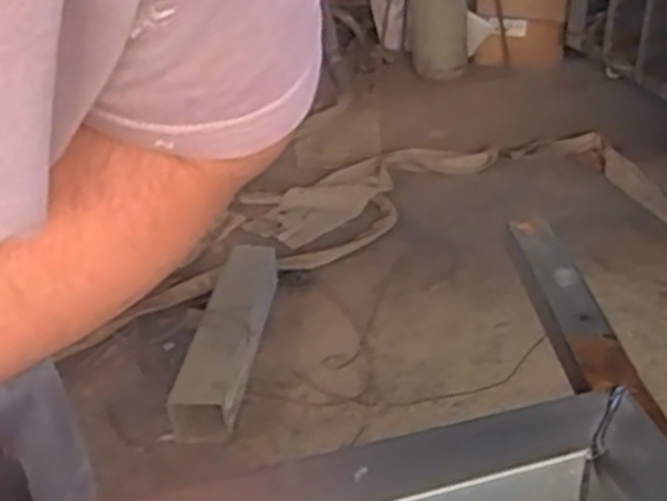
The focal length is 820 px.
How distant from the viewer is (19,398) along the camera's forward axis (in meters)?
0.564

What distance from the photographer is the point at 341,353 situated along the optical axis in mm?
1886

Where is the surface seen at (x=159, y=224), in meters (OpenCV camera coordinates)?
(-0.072, -0.010, 0.388)

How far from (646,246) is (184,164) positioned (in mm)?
2094

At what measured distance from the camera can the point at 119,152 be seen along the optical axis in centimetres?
37.7

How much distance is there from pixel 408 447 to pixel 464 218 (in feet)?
7.836

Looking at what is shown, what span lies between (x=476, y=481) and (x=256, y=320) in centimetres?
155.5

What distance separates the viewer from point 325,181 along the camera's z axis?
2.531m

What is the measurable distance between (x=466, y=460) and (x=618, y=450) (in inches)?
2.95

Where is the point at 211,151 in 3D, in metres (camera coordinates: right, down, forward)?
(-0.048, -0.040, 0.371)

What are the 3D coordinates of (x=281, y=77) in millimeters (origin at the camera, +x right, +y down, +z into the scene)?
(-18, -71, 360)

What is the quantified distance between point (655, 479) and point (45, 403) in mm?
419

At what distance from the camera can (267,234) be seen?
7.593 feet

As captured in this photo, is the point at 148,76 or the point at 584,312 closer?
the point at 148,76

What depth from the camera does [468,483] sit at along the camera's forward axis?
360 mm

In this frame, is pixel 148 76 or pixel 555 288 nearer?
pixel 148 76

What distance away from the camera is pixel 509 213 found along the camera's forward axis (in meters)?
2.637

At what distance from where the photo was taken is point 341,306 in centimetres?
203.9

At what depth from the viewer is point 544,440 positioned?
37.9cm

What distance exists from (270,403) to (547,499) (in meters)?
1.384
